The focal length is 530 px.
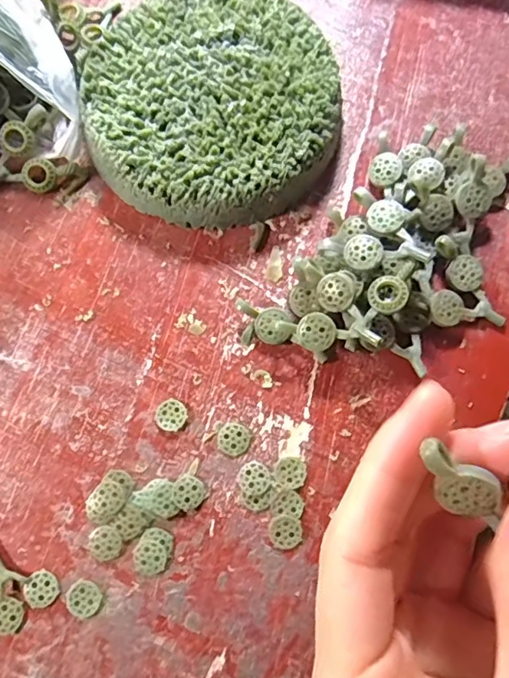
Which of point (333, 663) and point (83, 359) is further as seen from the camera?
point (83, 359)

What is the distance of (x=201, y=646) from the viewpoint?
179 millimetres

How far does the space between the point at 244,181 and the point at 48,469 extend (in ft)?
0.426

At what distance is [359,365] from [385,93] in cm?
12.3

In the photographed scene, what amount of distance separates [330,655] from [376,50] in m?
0.238

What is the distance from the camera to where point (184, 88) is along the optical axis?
0.203m

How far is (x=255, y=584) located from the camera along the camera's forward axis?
18.4 centimetres

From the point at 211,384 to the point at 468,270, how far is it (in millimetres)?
108

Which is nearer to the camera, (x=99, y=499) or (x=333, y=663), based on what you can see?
(x=333, y=663)

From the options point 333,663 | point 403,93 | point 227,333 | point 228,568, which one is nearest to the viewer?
point 333,663

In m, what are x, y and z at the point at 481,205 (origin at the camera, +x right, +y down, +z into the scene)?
(0.089, -0.052, 0.207)

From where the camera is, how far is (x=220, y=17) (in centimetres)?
21.2

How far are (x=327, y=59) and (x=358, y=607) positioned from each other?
0.643 ft

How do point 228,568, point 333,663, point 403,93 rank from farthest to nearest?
point 403,93
point 228,568
point 333,663

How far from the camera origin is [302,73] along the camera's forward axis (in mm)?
208

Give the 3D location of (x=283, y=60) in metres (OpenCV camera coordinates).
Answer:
(0.011, -0.110, 0.207)

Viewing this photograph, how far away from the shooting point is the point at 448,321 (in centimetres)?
20.0

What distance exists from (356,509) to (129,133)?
16.0 cm

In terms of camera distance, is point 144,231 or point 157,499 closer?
point 157,499

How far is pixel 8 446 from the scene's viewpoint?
0.195m

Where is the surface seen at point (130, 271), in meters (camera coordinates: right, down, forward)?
(-0.050, -0.027, 0.212)

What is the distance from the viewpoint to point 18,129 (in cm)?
21.1

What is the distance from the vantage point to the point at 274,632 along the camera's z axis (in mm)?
180
